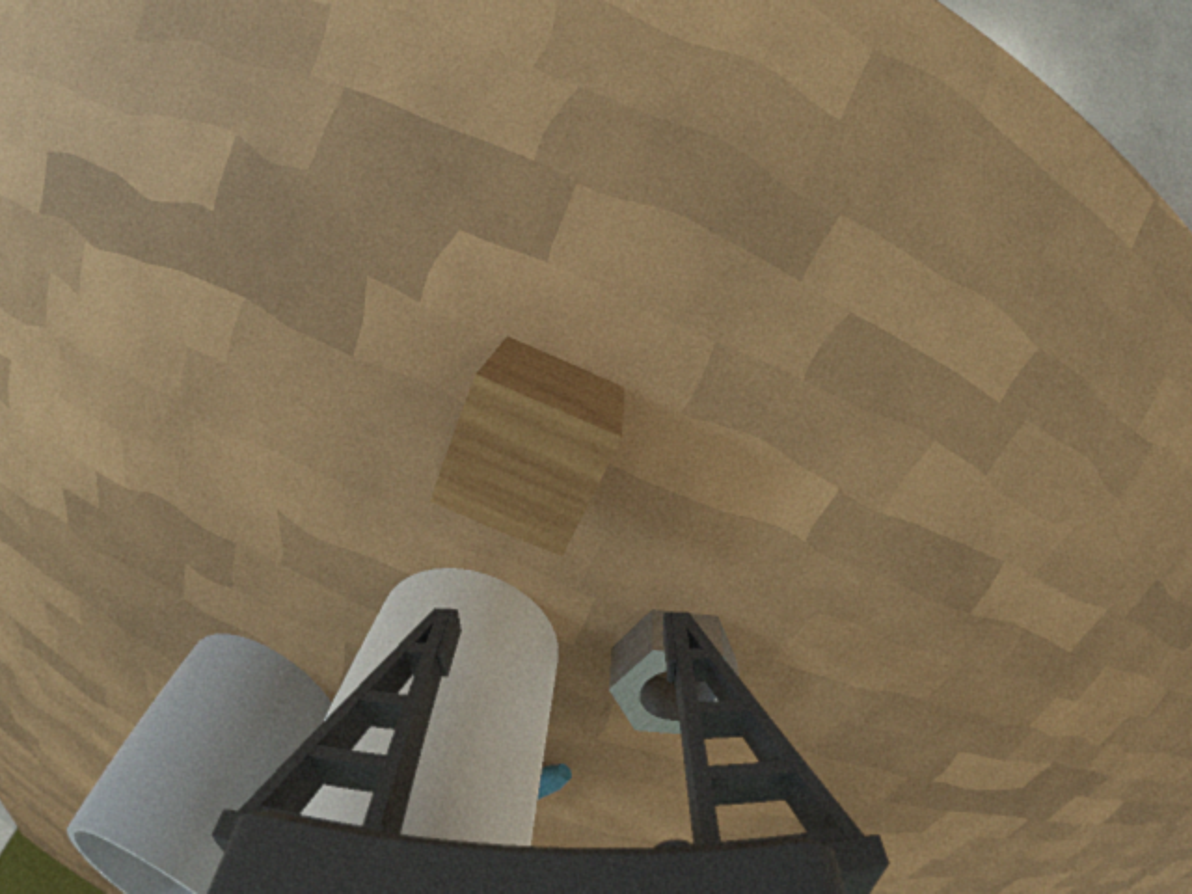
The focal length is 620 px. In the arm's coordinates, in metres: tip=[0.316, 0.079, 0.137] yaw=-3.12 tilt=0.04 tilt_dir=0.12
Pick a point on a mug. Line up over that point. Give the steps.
Mug: pixel (470, 714)
Spot straight below the gripper: (584, 479)
Offset right in the image: about -0.026 m
Offset up in the image: about -0.038 m
Image right, in the arm's axes = (cos(yaw), sin(yaw)) = (cos(-3.12), sin(-3.12)) = (-1.000, -0.022)
Image up, in the arm's axes = (-sin(yaw), cos(yaw)) = (0.022, -1.000)
Move = offset right * image right + offset up * image up = -0.026 * (-1.000, -0.022) + (-0.038) * (0.022, -1.000) = (0.025, 0.039) m
Goal = tip + move = (0.316, 0.079) + (0.025, 0.039) = (0.341, 0.118) m
Distance to move = sqrt(0.025^2 + 0.039^2) = 0.046 m
Lined up already (within 0.02 m)? 0.046 >= 0.02, so no
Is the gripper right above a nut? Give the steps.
Nut: pixel (649, 660)
Spot straight below the gripper: (584, 479)
Offset right in the image: about 0.020 m
Offset up in the image: about -0.051 m
Image right, in the arm's axes = (cos(yaw), sin(yaw)) = (cos(-3.12), sin(-3.12)) = (-1.000, -0.022)
Image up, in the arm's axes = (-sin(yaw), cos(yaw)) = (0.022, -1.000)
Move = offset right * image right + offset up * image up = 0.020 * (-1.000, -0.022) + (-0.051) * (0.022, -1.000) = (-0.021, 0.051) m
Goal = tip + move = (0.316, 0.079) + (-0.021, 0.051) = (0.295, 0.130) m
Distance to move = sqrt((-0.021)^2 + 0.051^2) = 0.055 m
Lined up (within 0.02 m)? 0.055 >= 0.02, so no
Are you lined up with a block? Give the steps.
Block: pixel (531, 446)
Spot straight below the gripper: (584, 479)
Offset right in the image: about -0.008 m
Offset up in the image: about 0.026 m
Image right, in the arm's axes = (cos(yaw), sin(yaw)) = (cos(-3.12), sin(-3.12)) = (-1.000, -0.022)
Image up, in the arm's axes = (-sin(yaw), cos(yaw)) = (0.022, -1.000)
Move = offset right * image right + offset up * image up = -0.008 * (-1.000, -0.022) + 0.026 * (0.022, -1.000) = (0.009, -0.026) m
Goal = tip + move = (0.316, 0.079) + (0.009, -0.026) = (0.325, 0.053) m
Distance to move = sqrt(0.009^2 + (-0.026)^2) = 0.028 m
Lined up (within 0.02 m)? 0.028 >= 0.02, so no
